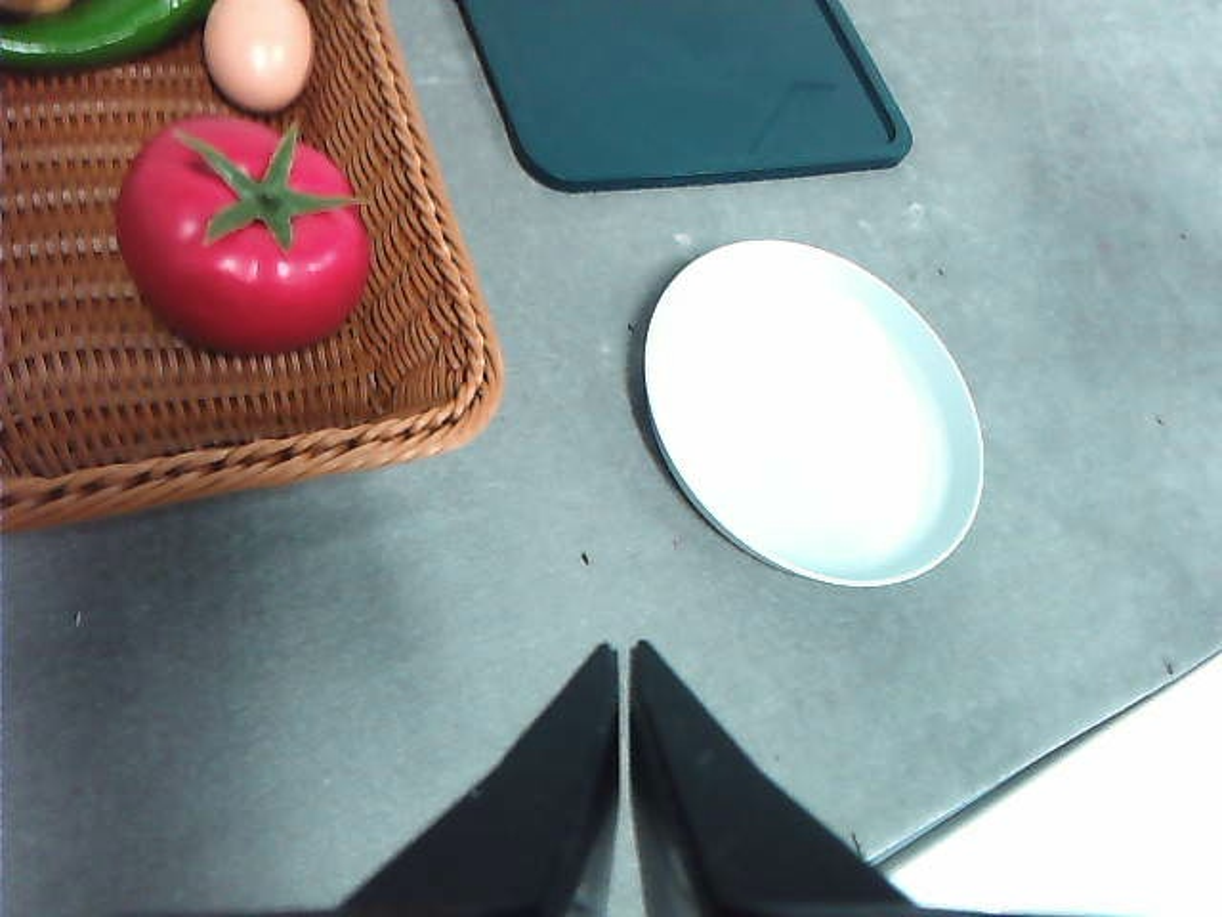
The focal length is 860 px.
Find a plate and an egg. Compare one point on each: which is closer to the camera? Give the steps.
Plate: pixel (810, 407), depth ≈ 44.0 cm
Egg: pixel (258, 50), depth ≈ 35.5 cm
Compare the depths: 35.5 < 44.0
Answer: egg
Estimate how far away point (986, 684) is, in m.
0.413
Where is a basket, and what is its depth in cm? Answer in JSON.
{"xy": [428, 363], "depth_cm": 32.8}
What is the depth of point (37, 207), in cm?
33.3
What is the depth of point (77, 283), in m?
0.327
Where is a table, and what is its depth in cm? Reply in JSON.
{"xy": [380, 631], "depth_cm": 32.4}
